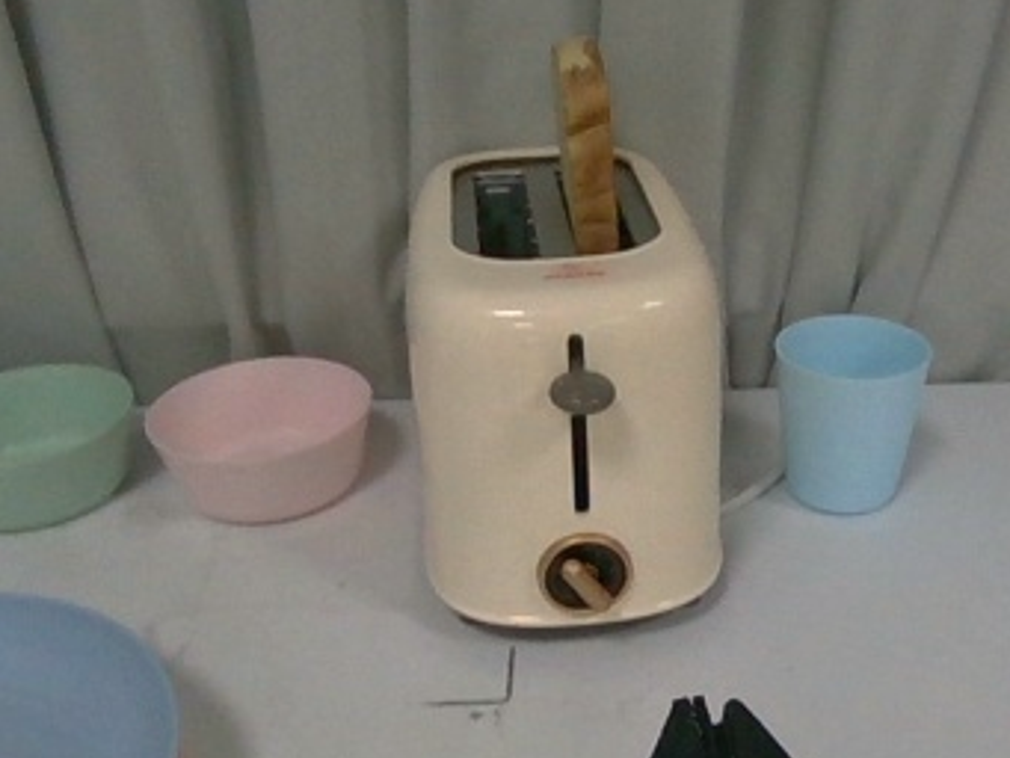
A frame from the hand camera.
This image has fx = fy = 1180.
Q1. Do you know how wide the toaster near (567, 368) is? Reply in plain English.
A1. roughly 12.6 cm

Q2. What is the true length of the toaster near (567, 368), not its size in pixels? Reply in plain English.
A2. Estimated 19.8 cm.

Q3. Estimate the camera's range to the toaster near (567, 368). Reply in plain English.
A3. Close to 45.2 cm.

